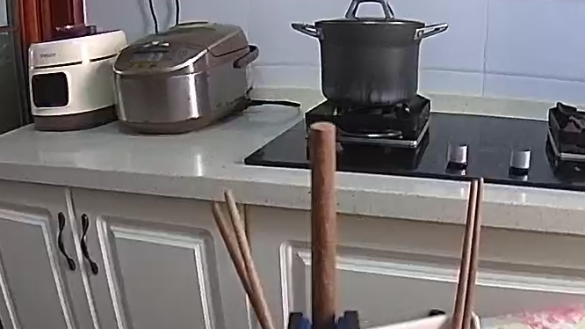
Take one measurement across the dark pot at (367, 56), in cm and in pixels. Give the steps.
True span ≈ 25.2 cm
Edges: (321, 72), (446, 24)
Span in pixels = √((446 - 321)² + (72 - 24)²) = 134 px
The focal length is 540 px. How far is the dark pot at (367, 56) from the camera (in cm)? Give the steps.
Distance from the camera = focal length · true span / span in pixels = 540 · 25.2 / 134 = 101.6 cm
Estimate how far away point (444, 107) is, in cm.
126.0
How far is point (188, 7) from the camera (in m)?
1.393
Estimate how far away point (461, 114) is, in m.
1.201
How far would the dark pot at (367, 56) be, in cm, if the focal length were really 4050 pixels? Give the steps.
Distance from the camera = focal length · true span / span in pixels = 4050 · 25.2 / 134 = 761.6 cm
